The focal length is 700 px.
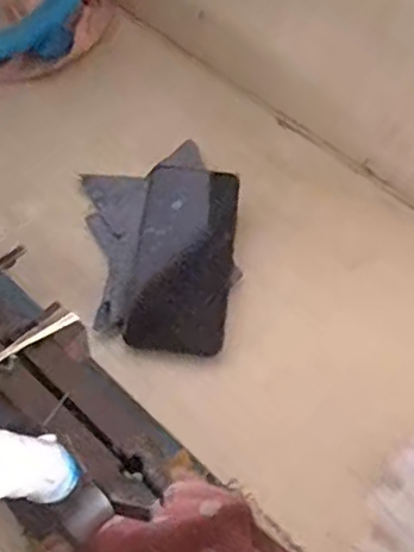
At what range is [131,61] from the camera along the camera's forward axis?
0.685 metres

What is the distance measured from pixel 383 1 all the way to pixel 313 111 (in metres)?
0.127

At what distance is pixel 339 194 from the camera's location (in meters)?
0.633

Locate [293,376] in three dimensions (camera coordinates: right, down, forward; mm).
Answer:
(66, 76, 546)

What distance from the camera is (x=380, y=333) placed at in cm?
56.7

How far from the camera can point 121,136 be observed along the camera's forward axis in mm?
634

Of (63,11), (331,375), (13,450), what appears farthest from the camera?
(63,11)

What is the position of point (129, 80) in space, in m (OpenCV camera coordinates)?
(-0.077, -0.194, 0.673)

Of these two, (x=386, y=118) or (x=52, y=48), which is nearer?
(x=386, y=118)

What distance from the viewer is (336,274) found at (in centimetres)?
59.0

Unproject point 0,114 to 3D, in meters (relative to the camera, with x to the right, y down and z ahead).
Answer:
(-0.203, -0.159, 0.672)

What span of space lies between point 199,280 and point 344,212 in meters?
0.153

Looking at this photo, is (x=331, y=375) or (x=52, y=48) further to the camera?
(x=52, y=48)

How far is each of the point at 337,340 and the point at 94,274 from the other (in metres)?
0.201

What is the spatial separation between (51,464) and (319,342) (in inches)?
12.09

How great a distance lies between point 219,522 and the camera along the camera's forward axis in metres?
0.410

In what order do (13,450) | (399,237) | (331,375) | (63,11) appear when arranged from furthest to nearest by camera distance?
1. (63,11)
2. (399,237)
3. (331,375)
4. (13,450)

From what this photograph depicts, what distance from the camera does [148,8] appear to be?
2.239 ft

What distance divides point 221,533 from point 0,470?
176 millimetres

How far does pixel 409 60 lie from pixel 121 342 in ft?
1.051

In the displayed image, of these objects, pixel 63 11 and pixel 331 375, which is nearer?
pixel 331 375

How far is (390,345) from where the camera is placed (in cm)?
56.1

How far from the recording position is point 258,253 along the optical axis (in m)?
0.587
